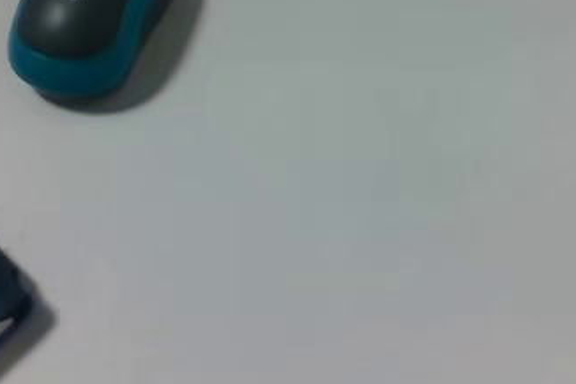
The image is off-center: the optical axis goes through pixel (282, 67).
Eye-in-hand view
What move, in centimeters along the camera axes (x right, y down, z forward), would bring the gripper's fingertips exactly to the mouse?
-8.1, -5.4, 31.1
